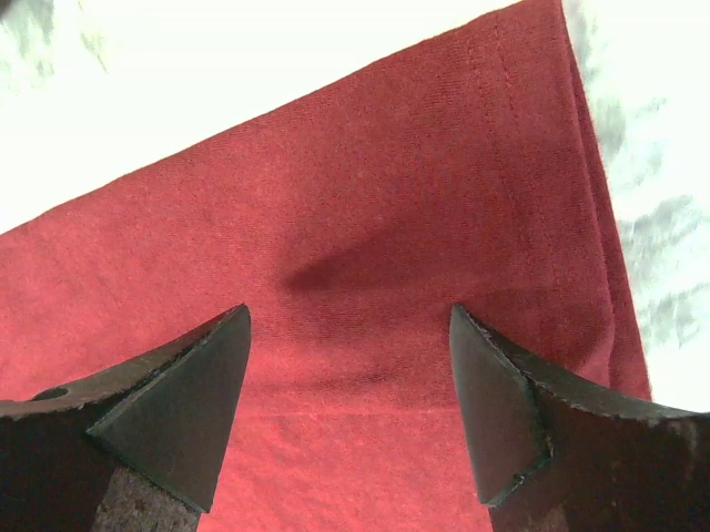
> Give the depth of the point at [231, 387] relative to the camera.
12.7 centimetres
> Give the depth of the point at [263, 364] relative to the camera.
17.8 centimetres
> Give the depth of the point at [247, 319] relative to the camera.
14.6 centimetres
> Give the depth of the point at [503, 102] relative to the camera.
11.9 centimetres
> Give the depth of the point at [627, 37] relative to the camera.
10.7 centimetres
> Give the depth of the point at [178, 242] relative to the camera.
17.1 centimetres
